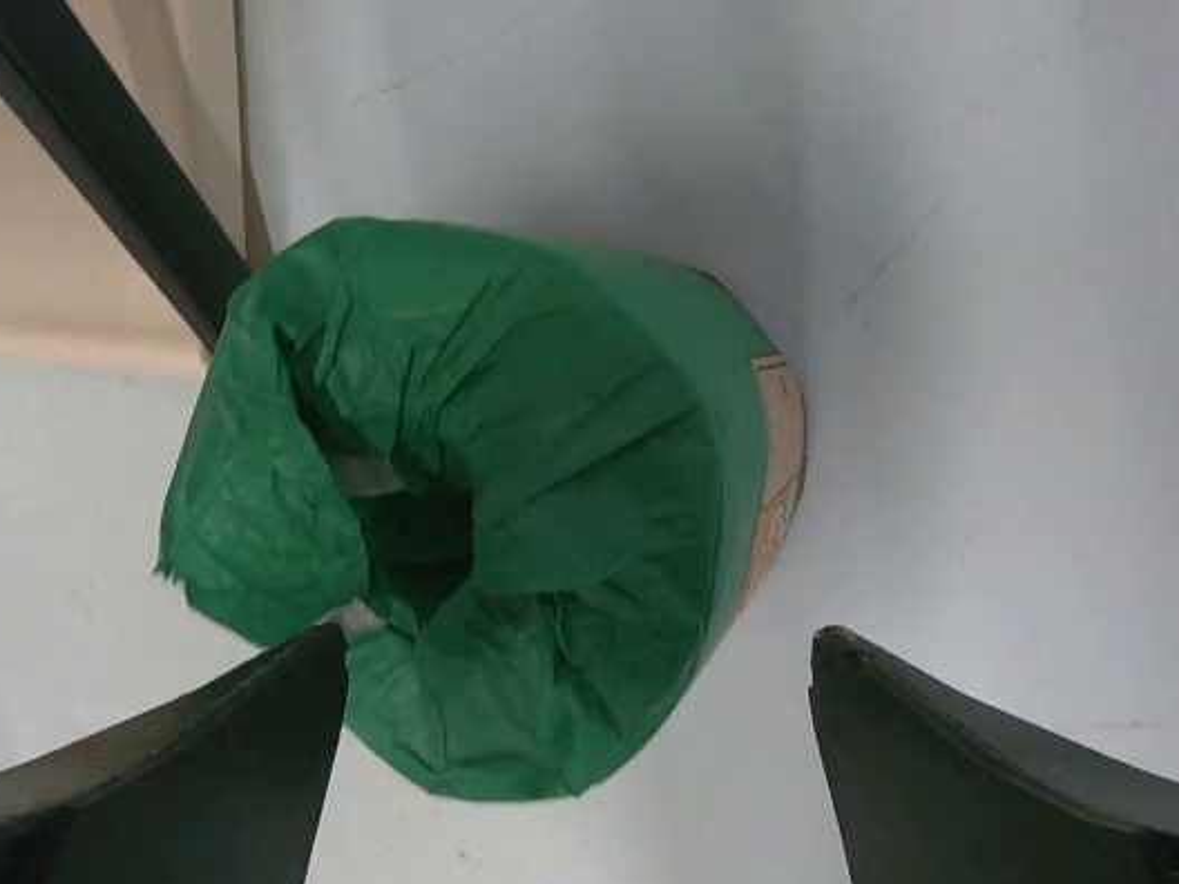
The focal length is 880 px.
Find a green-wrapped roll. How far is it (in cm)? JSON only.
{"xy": [528, 483], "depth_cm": 13.7}
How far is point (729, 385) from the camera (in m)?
0.155
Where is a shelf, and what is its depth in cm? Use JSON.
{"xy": [83, 146], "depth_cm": 21.6}
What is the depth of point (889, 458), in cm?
22.7
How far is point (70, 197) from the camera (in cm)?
28.0
